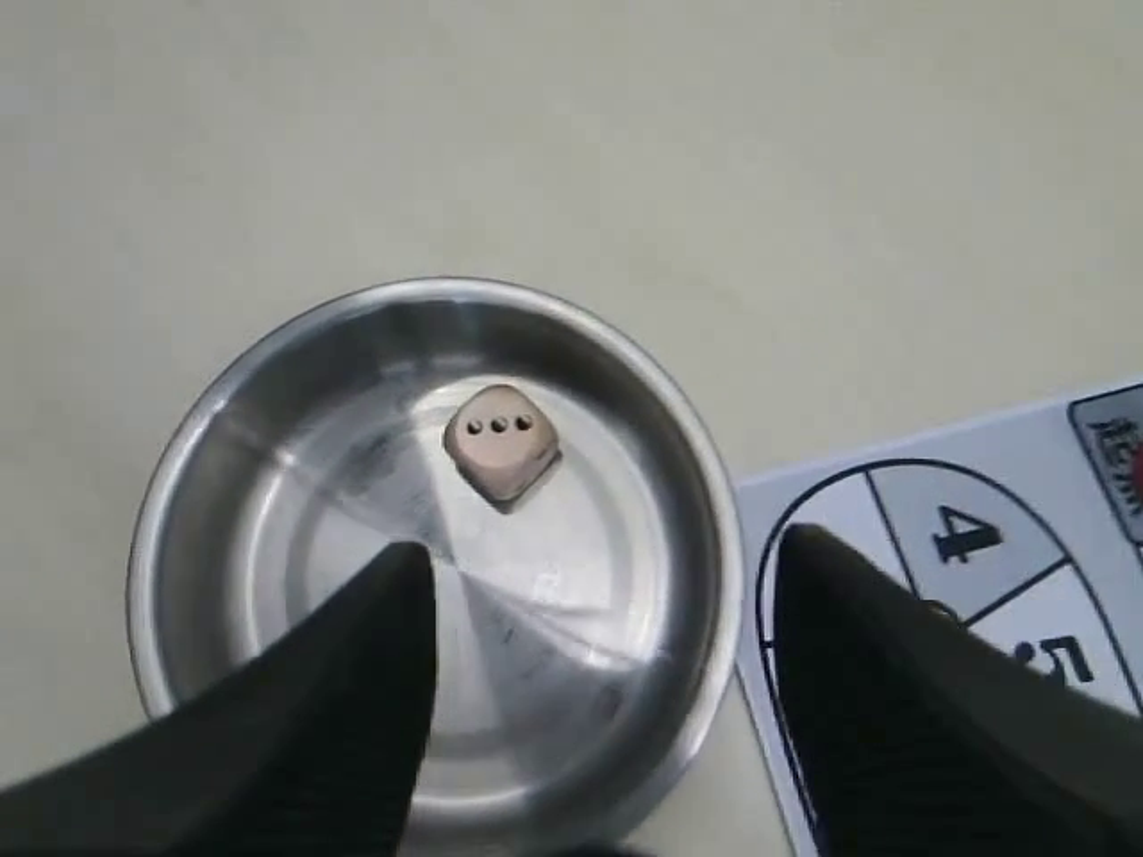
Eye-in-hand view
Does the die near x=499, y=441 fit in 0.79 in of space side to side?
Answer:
no
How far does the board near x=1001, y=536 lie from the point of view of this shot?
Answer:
roughly 12.0 in
